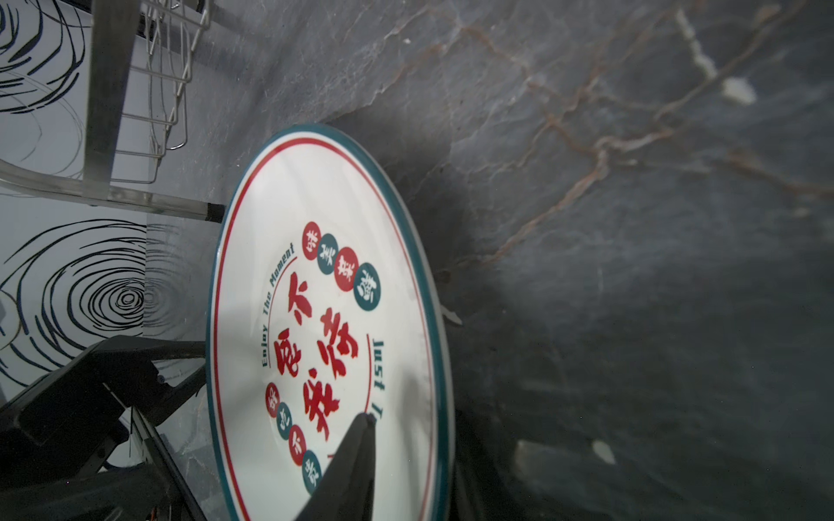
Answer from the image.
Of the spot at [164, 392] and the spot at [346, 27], the spot at [346, 27] is lower.
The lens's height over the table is 8.5 centimeters.
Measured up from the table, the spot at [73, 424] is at 8.4 centimeters.
